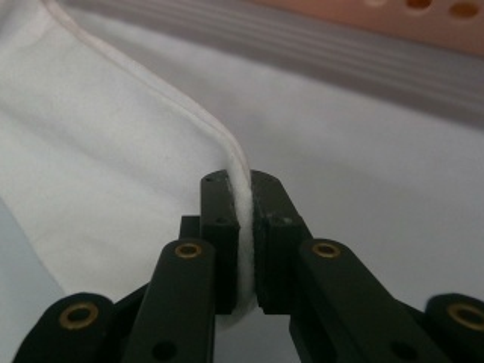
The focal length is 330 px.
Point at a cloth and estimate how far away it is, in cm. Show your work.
Position in the image: (93, 147)
Opposite edges: (14, 214), (149, 73)
Size in the image = √((149 − 14)² + (214 − 73)²) = 195 px
Actual size ≈ 8.8 cm
Depth = focal length × actual size / size in the image = 330 × 8.8 / 195 = 14.9 cm
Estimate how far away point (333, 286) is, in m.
0.061
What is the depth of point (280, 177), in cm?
13.8
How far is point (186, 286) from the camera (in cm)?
6.1
